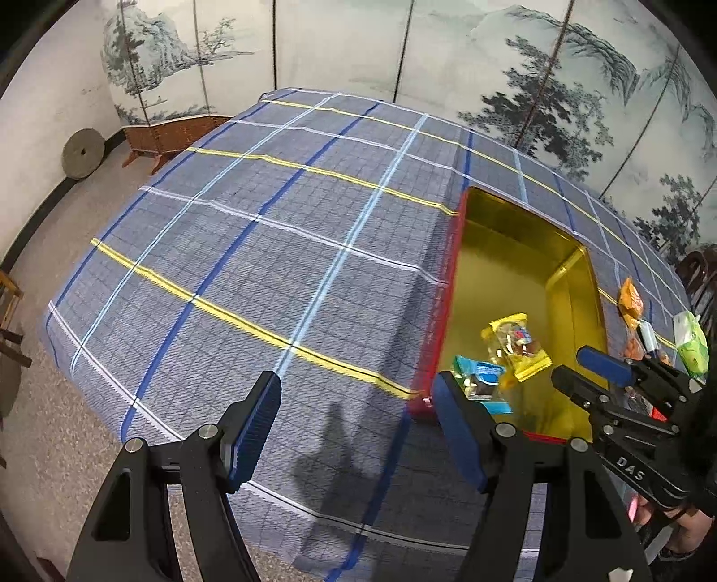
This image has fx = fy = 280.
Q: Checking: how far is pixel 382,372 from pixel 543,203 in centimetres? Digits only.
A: 39.5
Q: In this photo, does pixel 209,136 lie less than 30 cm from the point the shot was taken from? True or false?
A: False.
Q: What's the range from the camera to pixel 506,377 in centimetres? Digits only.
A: 20.8
